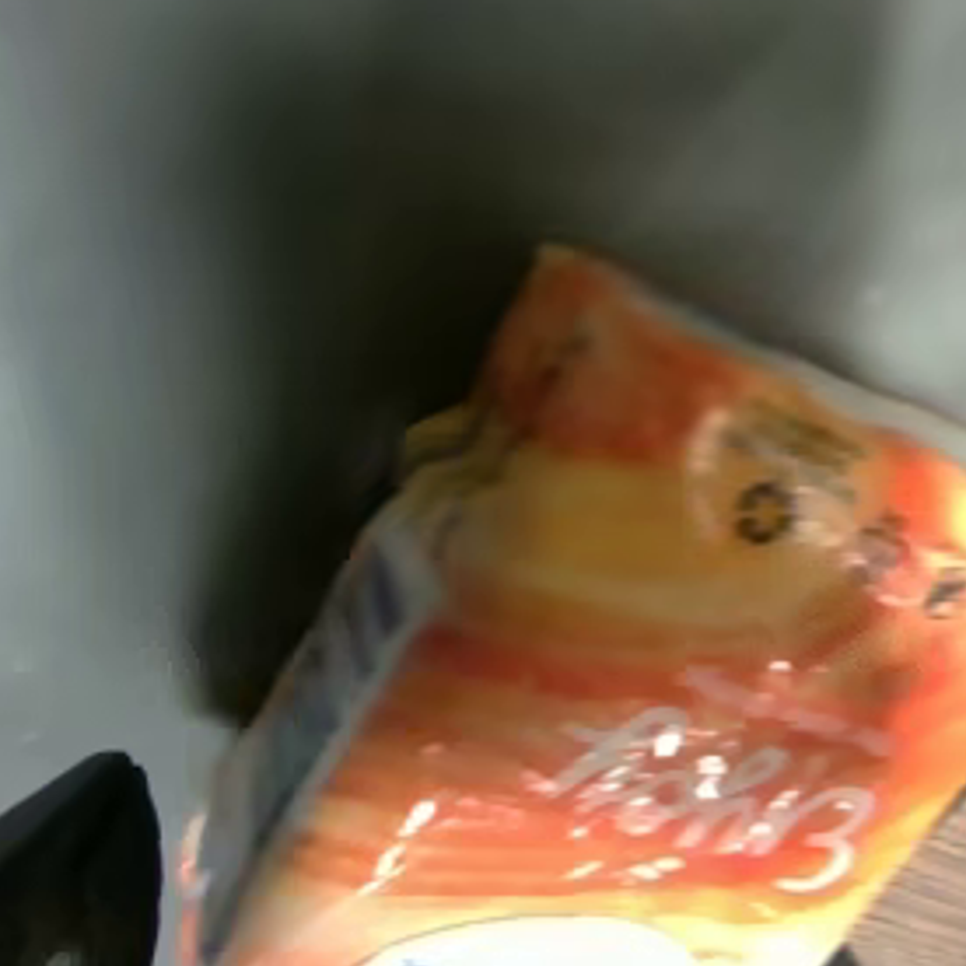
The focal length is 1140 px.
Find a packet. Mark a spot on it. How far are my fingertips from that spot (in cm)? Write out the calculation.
Where the fingertips would meet: pixel (565, 811), depth ≈ 9.5 cm
Packet: pixel (701, 621), depth ≈ 8.0 cm
Ahead = object depth - fingertip depth = 8.0 - 9.5 = -1.5 cm
Right of the fingertips ≈ 1.0 cm
Down from the fingertips ≈ -1.9 cm
Total distance = √(ahead² + right² + down²) = √((-1.5)² + 1.0² + (-1.9)²) = 2.6 cm
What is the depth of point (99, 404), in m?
0.093
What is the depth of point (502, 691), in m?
0.080
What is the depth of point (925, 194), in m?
0.101
